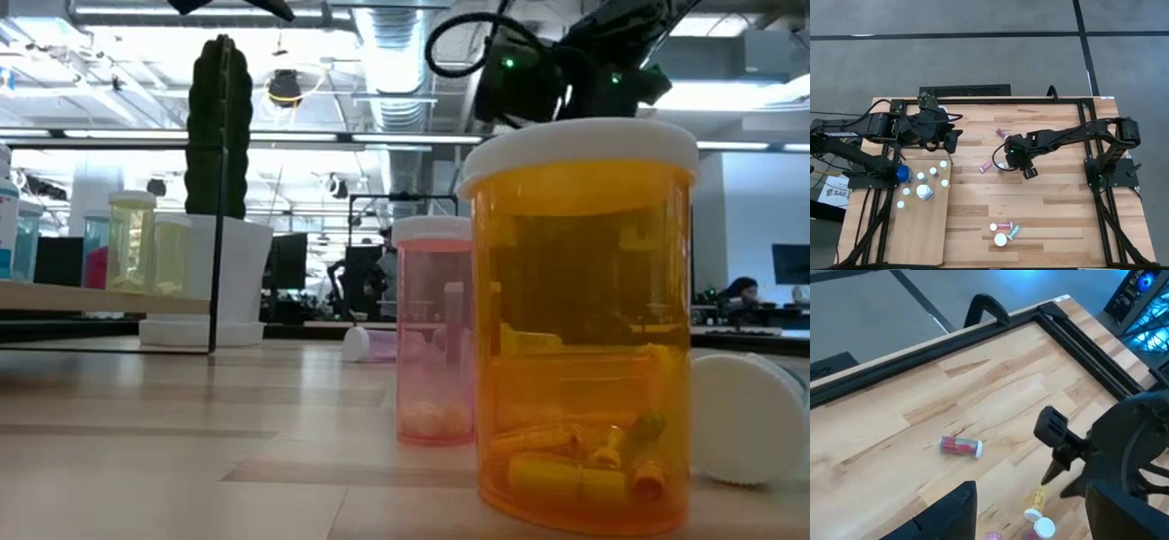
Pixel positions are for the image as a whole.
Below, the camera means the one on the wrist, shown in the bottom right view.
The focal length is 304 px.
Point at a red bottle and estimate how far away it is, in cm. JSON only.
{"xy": [960, 445], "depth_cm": 46.8}
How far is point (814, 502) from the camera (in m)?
0.38
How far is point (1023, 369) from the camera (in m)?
0.63
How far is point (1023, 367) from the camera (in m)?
0.63
